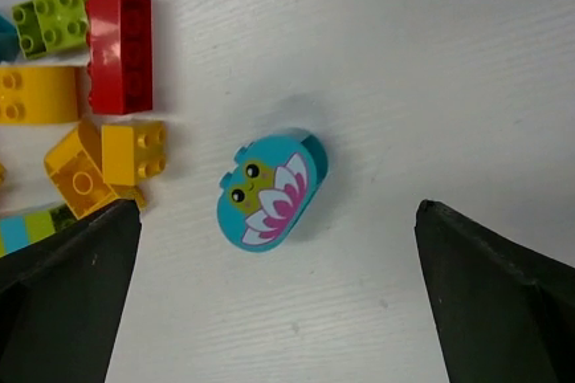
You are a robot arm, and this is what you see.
Input: Vertical direction only, in the image: which way is the yellow curved brick located at (9, 94) from the lime-green brick located at (60, 9), up or down?
1: down
2: up
Output: 1: down
Input: Which sideways direction should the gripper take to stay clear of the yellow curved brick located at (9, 94)?
1: left
2: right
Output: 2: right
Input: Seen in this image, does the gripper lie right or left of the lime-green brick located at (60, 9)?
1: right
2: left
Output: 1: right
